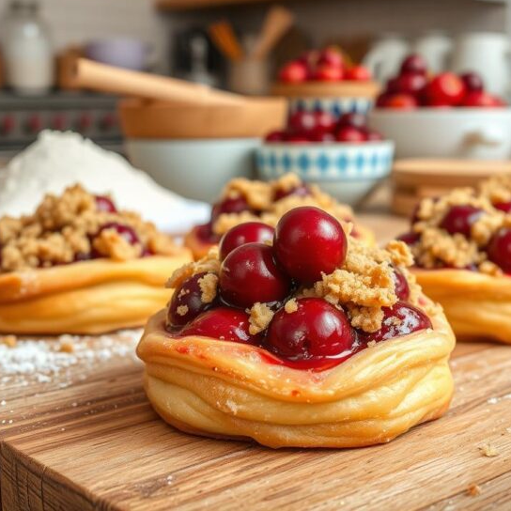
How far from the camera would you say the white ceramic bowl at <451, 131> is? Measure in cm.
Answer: 129.4
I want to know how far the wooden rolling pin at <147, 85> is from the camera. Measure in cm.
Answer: 114.4
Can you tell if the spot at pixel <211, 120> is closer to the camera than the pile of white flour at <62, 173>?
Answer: no
